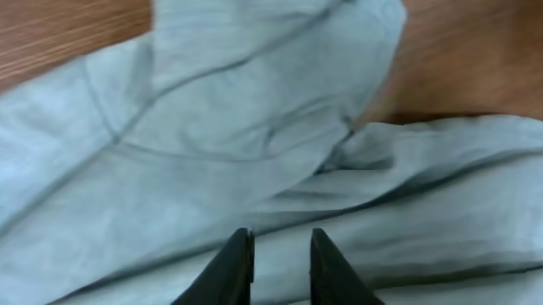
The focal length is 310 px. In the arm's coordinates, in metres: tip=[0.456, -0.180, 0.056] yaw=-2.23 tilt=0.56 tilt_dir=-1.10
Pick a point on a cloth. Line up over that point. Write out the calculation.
Cloth: at (263, 105)
Going straight down, the gripper lands at: (247, 205)
Offset right in the picture ≈ 0.008 m
Offset up in the picture ≈ 0.052 m
Picture right, in the arm's axes = (cos(yaw), sin(yaw)) = (cos(-2.23), sin(-2.23)) = (-0.612, -0.790)
Picture up, in the arm's axes = (-sin(yaw), cos(yaw)) = (0.790, -0.612)
Move = offset right × picture right + offset up × picture up = 0.008 × (-0.612, -0.790) + 0.052 × (0.790, -0.612) = (0.036, -0.038) m
Target = tip + move = (0.456, -0.180) + (0.036, -0.038) = (0.492, -0.218) m
Distance to move = √(0.036² + (-0.038)²) = 0.052 m
Already lined up (within 0.02 m)? 0.052 ≥ 0.02, so no
